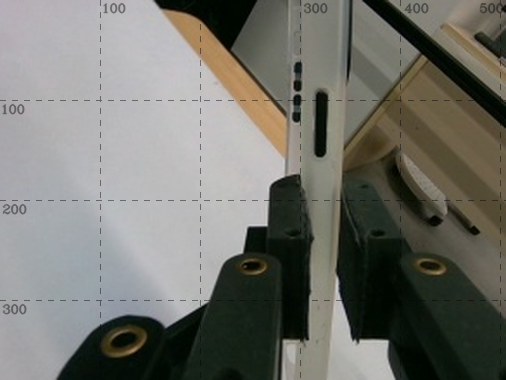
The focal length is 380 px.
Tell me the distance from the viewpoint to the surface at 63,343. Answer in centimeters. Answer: 20.7 centimetres
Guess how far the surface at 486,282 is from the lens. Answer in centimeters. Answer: 159.6 centimetres
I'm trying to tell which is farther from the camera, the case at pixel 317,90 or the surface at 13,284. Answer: The surface at 13,284
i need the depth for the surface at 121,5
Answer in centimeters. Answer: 47.1 centimetres
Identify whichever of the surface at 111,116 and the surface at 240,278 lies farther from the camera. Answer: The surface at 111,116
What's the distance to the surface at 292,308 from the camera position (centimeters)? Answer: 7.8 centimetres
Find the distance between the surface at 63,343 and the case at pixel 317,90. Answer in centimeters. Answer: 20.1 centimetres
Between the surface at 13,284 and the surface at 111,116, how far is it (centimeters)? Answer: 16.7 centimetres
